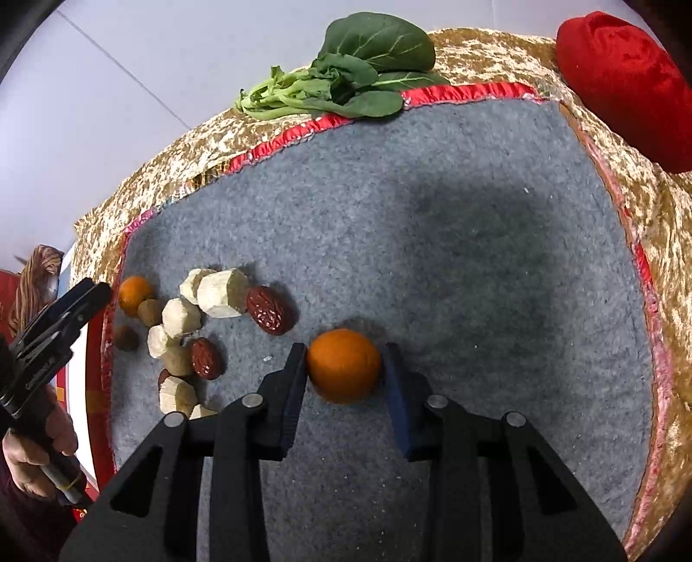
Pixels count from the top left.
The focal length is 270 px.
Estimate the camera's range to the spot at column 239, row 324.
Looks like 5.8 inches.
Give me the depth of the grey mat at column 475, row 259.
I'd estimate 4.2 inches.
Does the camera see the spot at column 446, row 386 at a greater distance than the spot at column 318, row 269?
no
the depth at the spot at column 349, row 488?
It's about 3.8 inches away.
